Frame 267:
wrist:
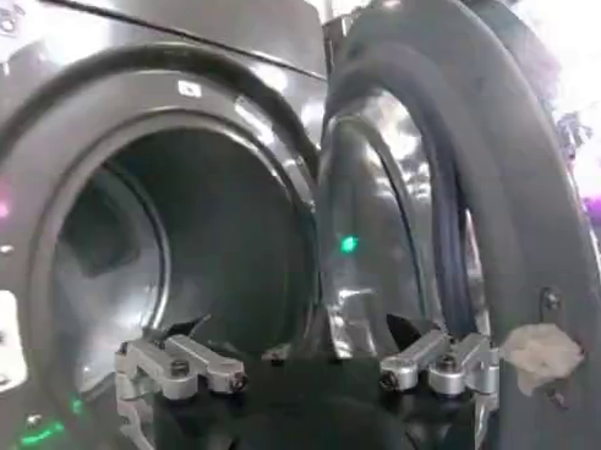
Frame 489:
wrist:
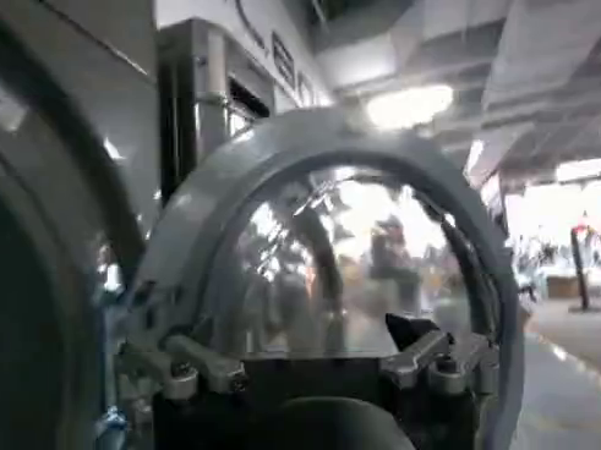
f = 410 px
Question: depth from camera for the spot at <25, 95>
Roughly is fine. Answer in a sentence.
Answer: It's roughly 31 cm from the lens.

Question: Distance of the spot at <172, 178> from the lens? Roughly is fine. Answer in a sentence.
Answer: It's about 59 cm away.

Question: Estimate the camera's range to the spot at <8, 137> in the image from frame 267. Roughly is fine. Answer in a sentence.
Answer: The depth is 34 cm.

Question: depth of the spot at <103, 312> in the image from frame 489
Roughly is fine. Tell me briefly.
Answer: 37 cm from the camera.

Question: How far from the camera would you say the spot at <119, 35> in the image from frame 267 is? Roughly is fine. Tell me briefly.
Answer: About 42 cm from the camera.

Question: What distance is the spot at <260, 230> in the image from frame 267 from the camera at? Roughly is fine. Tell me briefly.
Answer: Somewhere near 63 cm.

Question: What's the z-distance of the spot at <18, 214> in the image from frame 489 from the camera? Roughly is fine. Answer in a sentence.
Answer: The camera is 31 cm from the spot at <18, 214> in the image from frame 489.

